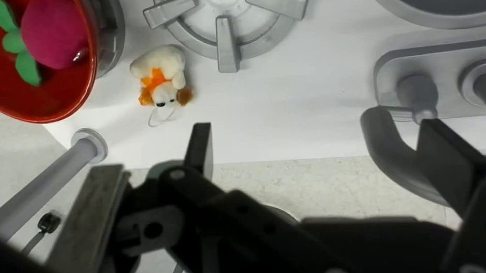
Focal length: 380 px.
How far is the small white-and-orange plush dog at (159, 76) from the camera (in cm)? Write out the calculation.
Physical size ≈ 5.1 cm
Edge pixels: (154, 49), (166, 104)
Size in the image = √((166 − 154)² + (104 − 49)²) = 56 px
Distance from the camera = focal length × physical size / size in the image = 380 × 5.1 / 56 = 34.6 cm
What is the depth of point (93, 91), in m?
0.398
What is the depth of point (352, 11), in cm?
30.1
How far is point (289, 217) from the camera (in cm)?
95.6
